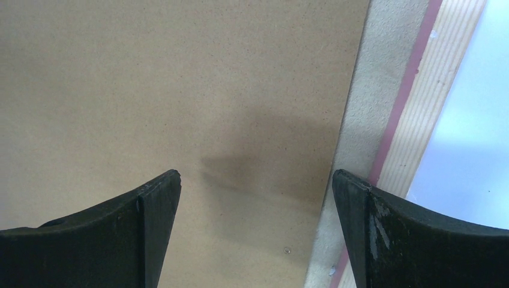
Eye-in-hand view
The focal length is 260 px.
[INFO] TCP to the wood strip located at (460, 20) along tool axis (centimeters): 3.7
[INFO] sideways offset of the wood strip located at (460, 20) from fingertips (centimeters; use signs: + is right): 9.3
